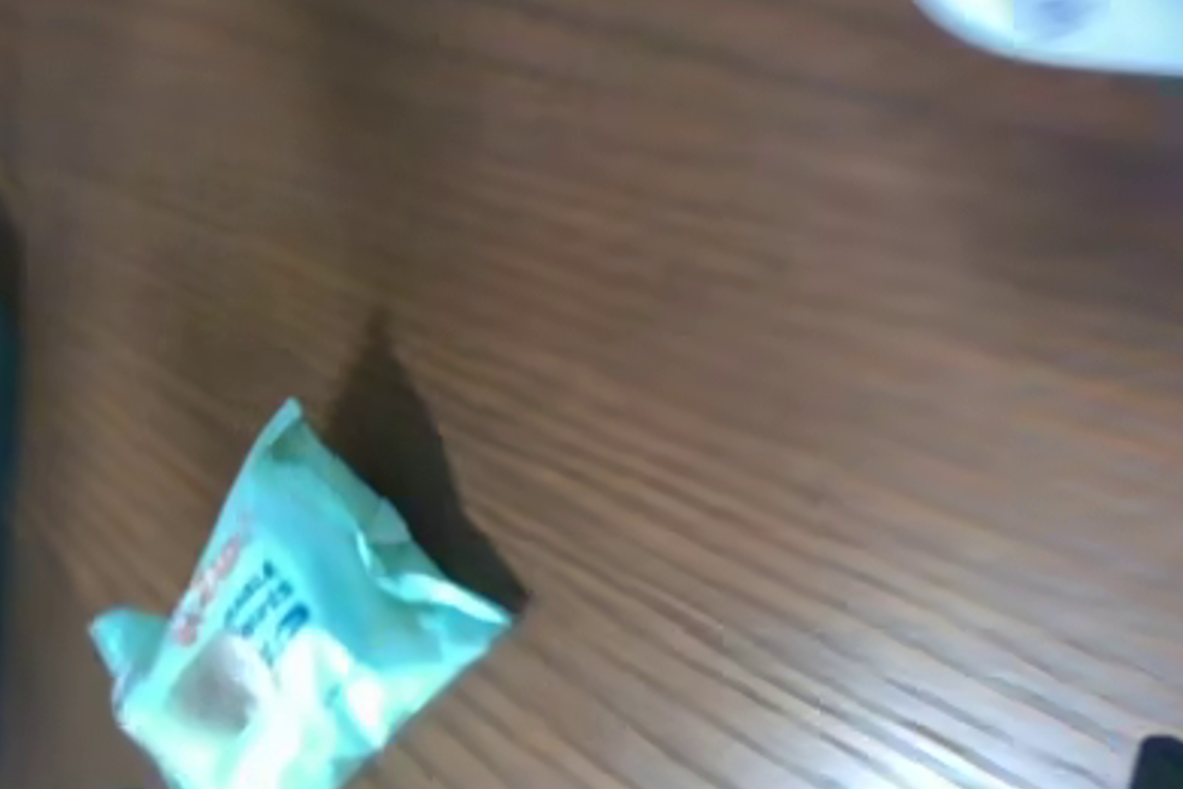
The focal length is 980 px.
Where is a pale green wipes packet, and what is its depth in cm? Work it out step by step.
Location: (319, 633)
Edges: (197, 569), (382, 743)
Apparent size = sqrt((382 - 197)^2 + (743 - 569)^2) = 254 px
True size ≈ 6.0 cm
Distance = focal length * true size / apparent size = 980 * 6.0 / 254 = 23.1 cm
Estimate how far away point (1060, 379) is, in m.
0.149
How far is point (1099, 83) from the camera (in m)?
0.142
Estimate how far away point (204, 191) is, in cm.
28.2
